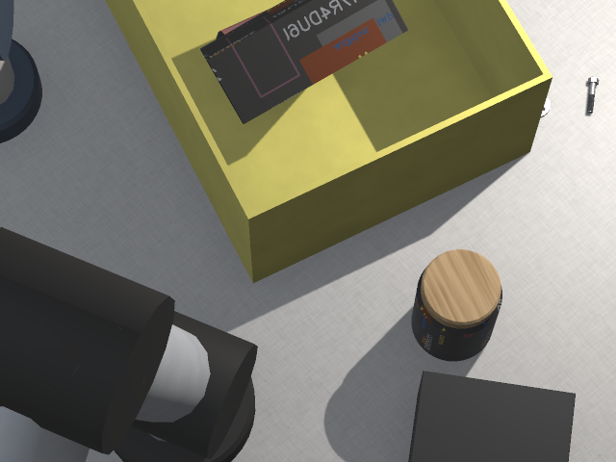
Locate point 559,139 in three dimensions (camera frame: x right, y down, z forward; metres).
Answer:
(0.245, -0.090, 1.795)

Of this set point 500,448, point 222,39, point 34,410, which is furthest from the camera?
point 222,39

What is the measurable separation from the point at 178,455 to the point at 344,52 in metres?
0.39

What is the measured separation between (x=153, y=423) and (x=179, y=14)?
46.9cm

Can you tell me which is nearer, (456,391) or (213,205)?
(456,391)

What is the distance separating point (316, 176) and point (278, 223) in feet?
0.52

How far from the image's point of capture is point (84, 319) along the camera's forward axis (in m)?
1.11

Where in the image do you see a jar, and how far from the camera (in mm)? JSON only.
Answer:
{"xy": [456, 305], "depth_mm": 1619}

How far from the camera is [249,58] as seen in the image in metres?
1.64

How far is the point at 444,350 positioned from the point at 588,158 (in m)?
0.26

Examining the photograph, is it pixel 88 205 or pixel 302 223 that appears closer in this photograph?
pixel 302 223

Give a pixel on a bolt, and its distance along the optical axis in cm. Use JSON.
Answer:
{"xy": [592, 90], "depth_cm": 180.5}

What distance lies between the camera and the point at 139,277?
1.74 metres

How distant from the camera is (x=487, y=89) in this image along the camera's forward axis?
1.81 metres

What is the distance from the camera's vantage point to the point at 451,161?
1.70 metres

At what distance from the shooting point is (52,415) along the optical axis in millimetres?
1120

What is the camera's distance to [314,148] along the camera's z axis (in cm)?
178.7

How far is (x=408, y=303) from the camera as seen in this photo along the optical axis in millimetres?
1735

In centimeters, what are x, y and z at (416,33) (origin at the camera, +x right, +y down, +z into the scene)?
(10.8, -19.7, 183.1)
